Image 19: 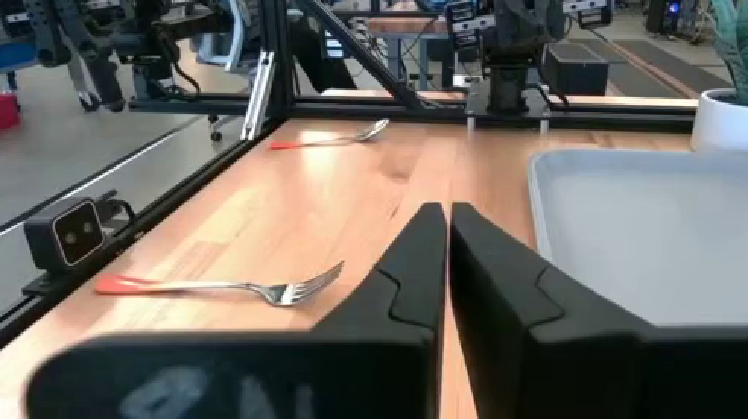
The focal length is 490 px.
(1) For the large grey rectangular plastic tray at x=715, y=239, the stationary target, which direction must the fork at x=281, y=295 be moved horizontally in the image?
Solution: right
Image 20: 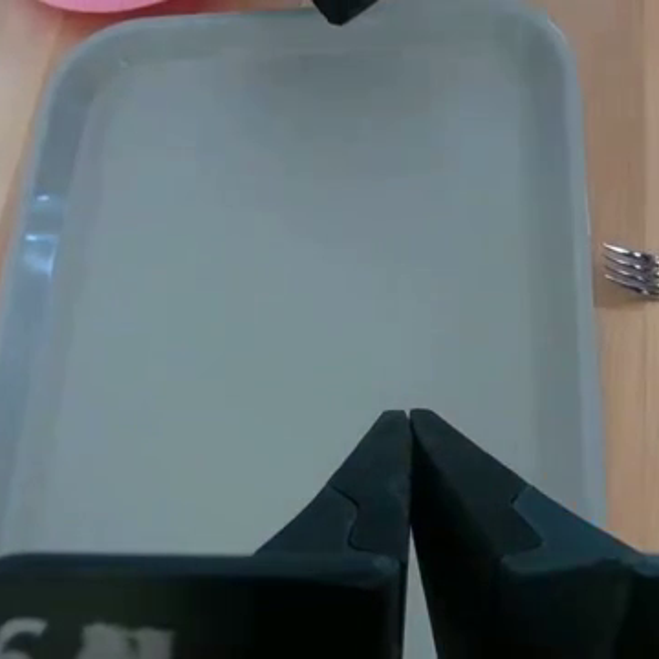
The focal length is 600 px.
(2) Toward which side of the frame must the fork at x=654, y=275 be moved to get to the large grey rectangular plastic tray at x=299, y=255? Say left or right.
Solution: left
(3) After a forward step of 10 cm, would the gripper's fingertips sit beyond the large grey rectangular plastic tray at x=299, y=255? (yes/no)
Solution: no
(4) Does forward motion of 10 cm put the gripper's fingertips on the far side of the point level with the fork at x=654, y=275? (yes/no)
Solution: no
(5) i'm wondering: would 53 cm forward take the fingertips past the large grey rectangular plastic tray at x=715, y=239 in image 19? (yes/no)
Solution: yes
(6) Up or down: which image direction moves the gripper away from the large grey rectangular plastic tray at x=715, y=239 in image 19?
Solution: up
